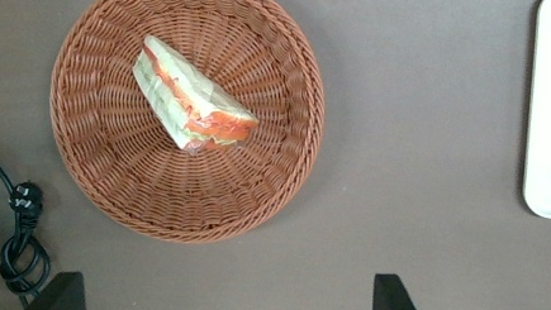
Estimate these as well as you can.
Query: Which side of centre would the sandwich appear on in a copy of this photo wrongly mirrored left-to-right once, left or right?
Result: right
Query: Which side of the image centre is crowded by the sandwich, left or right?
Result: left
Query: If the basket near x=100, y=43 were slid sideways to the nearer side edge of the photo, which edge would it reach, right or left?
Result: left
